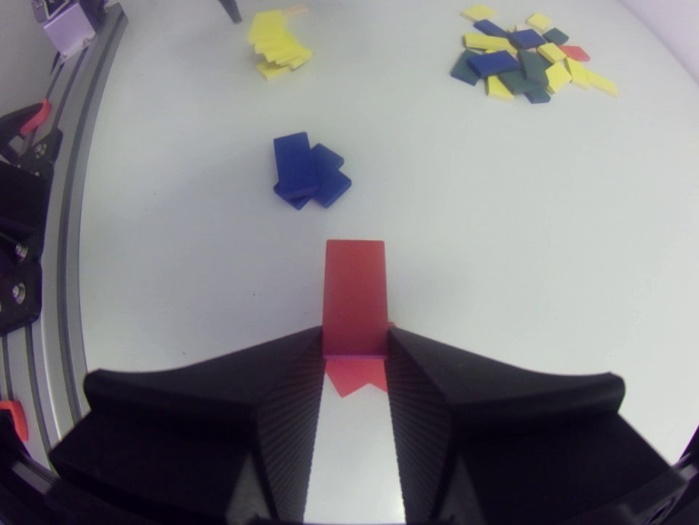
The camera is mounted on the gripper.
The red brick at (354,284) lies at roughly 13.3 cm from the camera.
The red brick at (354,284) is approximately 2.4 cm in width.
